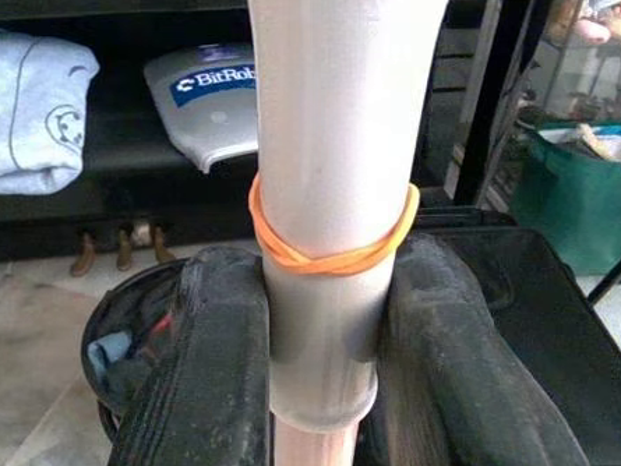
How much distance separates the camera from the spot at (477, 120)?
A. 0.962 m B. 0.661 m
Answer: A.
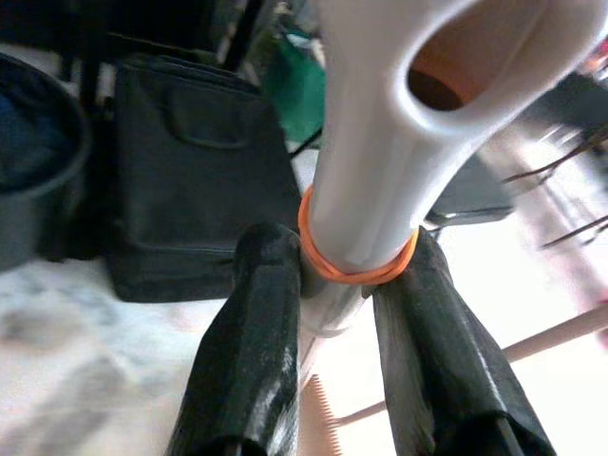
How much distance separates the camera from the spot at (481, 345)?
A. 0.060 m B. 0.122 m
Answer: A.
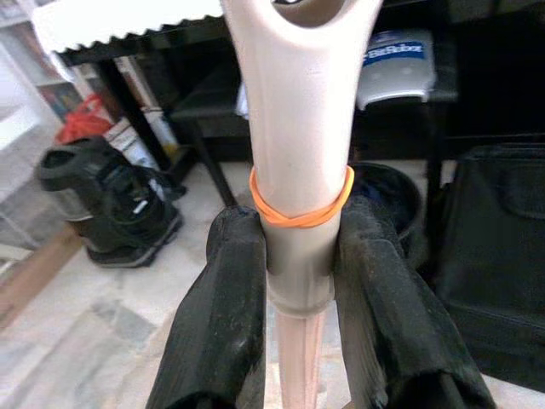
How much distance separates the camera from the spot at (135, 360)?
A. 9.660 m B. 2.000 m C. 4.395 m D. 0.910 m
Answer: D.
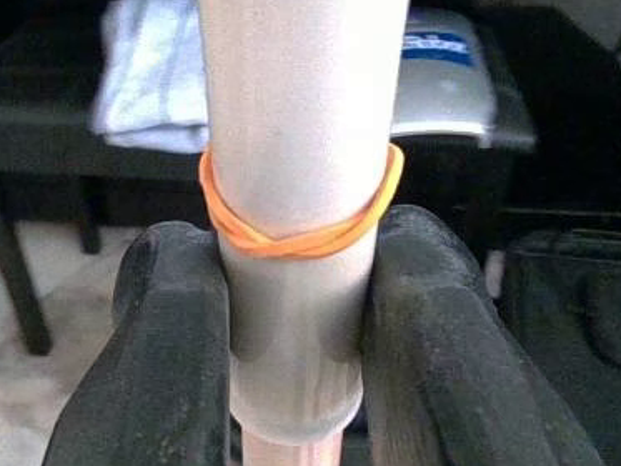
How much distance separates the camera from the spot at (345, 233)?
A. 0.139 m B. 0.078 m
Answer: B.
